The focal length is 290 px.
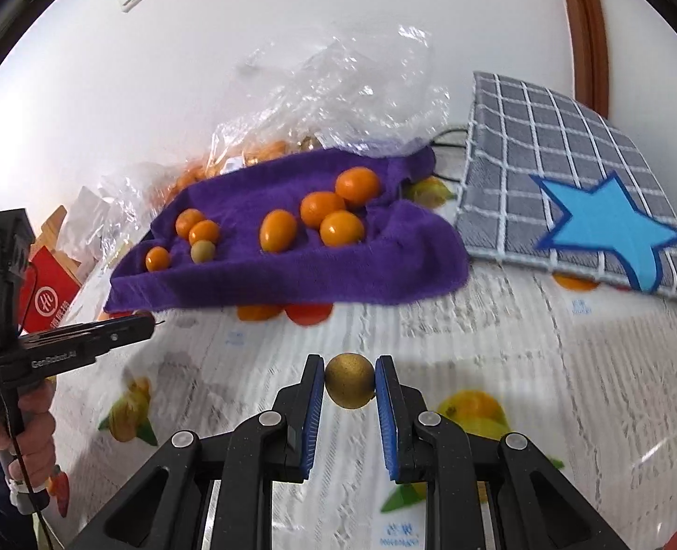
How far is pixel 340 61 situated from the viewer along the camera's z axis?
305 mm

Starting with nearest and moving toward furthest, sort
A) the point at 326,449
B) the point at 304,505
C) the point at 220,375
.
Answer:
the point at 304,505
the point at 326,449
the point at 220,375

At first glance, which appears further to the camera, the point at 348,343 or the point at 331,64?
the point at 331,64

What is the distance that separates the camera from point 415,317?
176 mm

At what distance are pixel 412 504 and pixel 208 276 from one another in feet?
0.692

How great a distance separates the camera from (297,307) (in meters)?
0.209

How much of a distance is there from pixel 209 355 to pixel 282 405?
144 mm

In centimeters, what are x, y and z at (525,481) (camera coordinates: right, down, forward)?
(4.2, 4.6, 4.2)

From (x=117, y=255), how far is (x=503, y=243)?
0.534 metres

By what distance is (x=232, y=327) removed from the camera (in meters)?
0.212

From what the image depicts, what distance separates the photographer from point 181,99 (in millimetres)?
455

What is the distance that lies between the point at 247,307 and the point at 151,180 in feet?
1.290

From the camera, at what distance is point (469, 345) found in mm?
151

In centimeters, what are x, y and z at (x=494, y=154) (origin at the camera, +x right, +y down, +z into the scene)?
(15.1, -12.0, 23.5)

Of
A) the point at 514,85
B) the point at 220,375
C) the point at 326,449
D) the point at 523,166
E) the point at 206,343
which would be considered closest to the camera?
the point at 326,449

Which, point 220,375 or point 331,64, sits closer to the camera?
point 220,375

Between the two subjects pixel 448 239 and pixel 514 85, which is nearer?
pixel 448 239

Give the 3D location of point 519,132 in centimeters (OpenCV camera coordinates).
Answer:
(19.7, -16.2, 24.4)

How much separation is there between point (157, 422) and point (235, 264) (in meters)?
0.136

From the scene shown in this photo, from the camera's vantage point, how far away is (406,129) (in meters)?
0.292

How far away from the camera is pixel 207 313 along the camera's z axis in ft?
0.760

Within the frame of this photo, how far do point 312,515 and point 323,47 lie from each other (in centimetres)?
57.3

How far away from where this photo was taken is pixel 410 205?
0.647ft
